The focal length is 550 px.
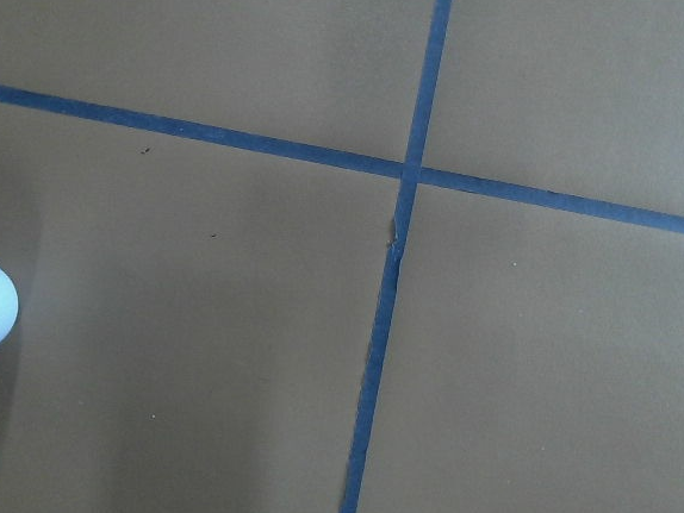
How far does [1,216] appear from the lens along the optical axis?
32.7cm

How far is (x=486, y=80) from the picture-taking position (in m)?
0.339

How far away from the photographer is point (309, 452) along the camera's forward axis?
33.1 cm

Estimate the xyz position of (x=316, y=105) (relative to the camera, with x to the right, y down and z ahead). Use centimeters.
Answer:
(-1.6, -9.3, 33.5)

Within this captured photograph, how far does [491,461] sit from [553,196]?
0.545 feet

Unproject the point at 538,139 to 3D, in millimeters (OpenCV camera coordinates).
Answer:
(122, -72, 340)

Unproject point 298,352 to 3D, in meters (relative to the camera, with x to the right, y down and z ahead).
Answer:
(-0.026, 0.058, 0.332)

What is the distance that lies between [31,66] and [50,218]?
0.093 metres

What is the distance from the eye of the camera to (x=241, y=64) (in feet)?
1.097

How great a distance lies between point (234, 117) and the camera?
33.4 cm

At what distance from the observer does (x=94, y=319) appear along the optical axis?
328 mm

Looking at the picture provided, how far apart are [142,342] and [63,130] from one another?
13.5 cm

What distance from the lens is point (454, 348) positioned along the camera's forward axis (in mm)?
335

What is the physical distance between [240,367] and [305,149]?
0.450 feet

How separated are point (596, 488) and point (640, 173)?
0.645ft

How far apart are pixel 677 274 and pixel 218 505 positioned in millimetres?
313

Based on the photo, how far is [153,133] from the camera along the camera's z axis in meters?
0.332

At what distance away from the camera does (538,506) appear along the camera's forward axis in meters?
0.335
